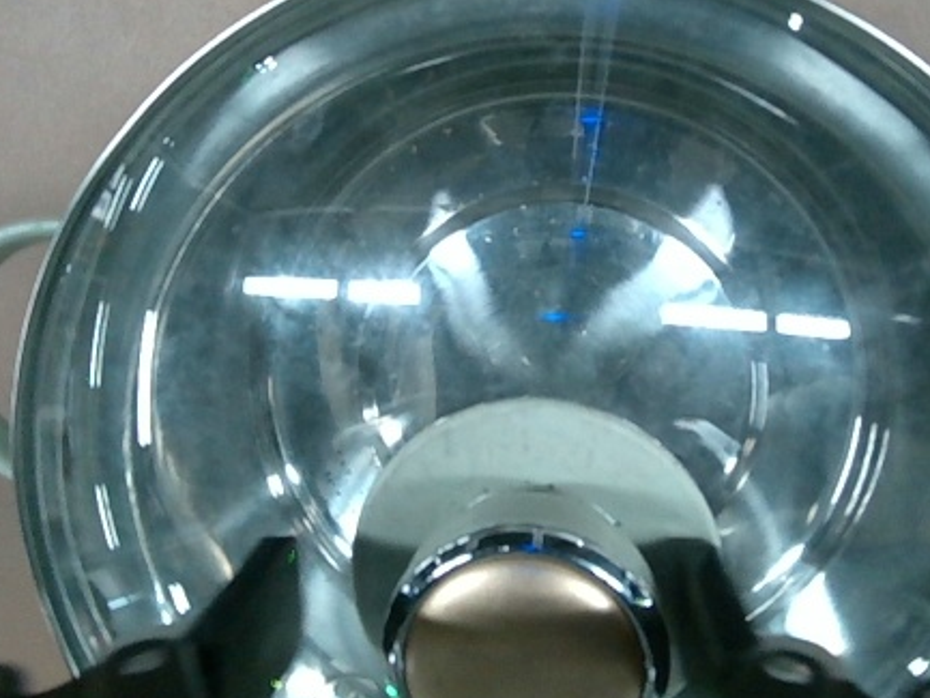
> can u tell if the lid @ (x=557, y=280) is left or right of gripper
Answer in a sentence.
With respect to the fingers, the lid @ (x=557, y=280) is located on the right.
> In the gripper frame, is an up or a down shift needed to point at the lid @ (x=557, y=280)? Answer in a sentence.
In the tool frame, the vertical direction toward the lid @ (x=557, y=280) is up.
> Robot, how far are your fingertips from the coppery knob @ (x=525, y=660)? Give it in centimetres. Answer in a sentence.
Distance from the claw tips to the coppery knob @ (x=525, y=660) is estimated at 3.9 cm.
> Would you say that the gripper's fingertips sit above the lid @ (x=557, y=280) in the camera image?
No.
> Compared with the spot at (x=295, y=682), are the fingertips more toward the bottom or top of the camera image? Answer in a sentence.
The fingertips are nearer the top of the camera image than the spot at (x=295, y=682).
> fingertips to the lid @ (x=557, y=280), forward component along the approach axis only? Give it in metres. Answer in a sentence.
In the gripper's forward direction, the gap from the tips to the lid @ (x=557, y=280) measures 0.030 m.
